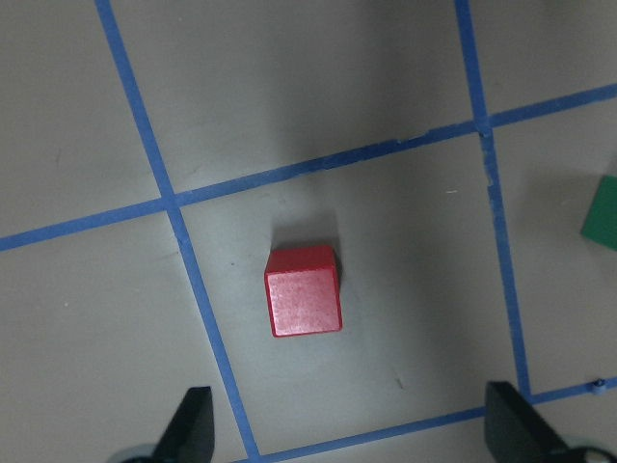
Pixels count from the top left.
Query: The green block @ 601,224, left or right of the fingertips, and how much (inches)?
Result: 7.7 in to the right
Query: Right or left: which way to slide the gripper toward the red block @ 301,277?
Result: left
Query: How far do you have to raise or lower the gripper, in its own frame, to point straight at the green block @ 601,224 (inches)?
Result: 1.8 in up
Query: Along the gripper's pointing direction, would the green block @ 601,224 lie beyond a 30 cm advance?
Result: no
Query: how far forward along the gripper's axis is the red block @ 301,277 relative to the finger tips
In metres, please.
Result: 0.139 m
